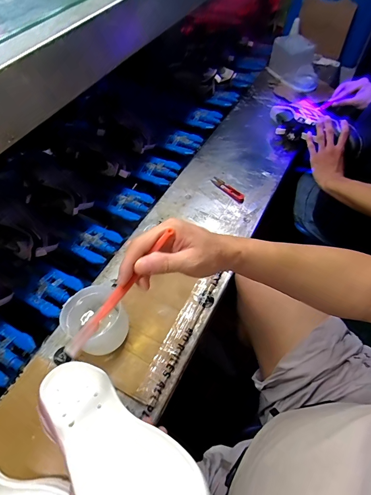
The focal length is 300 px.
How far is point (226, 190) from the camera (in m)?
0.733
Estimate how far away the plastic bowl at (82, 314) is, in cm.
50.2
